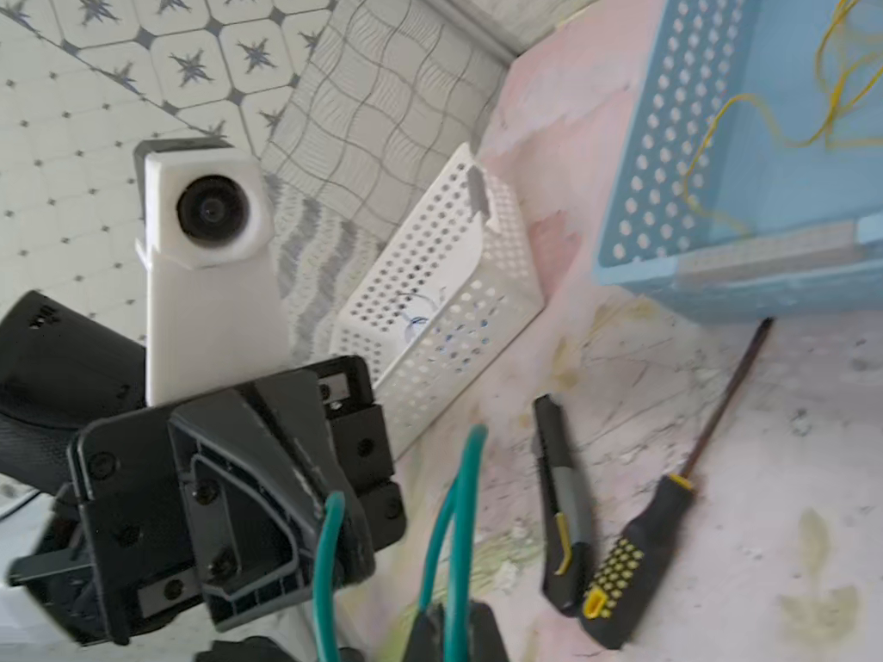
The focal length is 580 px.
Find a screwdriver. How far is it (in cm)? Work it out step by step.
Location: (622, 590)
Opposite edges: (593, 638), (767, 338)
Size in pixels = √((767 - 593)² + (638 - 338)²) = 347 px
Actual size ≈ 17.4 cm
Distance from the camera = focal length × actual size / size in pixels = 580 × 17.4 / 347 = 29.1 cm
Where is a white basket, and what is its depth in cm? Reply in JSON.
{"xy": [439, 318], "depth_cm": 50.3}
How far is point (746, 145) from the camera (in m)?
0.373
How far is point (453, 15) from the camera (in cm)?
84.1
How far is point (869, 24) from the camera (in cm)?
32.8
